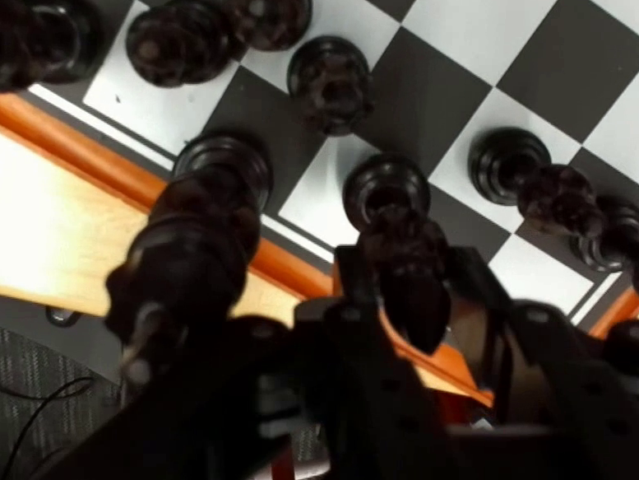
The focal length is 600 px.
### i need the depth for the chessboard located at 485,4
Report lengths in meters.
0.203

### i need the depth for point 169,267
Report lengths in meters.
0.129

### i need the depth for point 28,306
Report lengths in meters.
1.134

### i need the depth for point 431,83
Report lengths in meters.
0.211

### i need the depth for point 365,220
Report lengths in meters.
0.200

### i need the depth for point 368,422
Report lengths in meters.
0.088

### How far is point 321,261 from me, looking through this camera? Report lengths in meters.
0.234

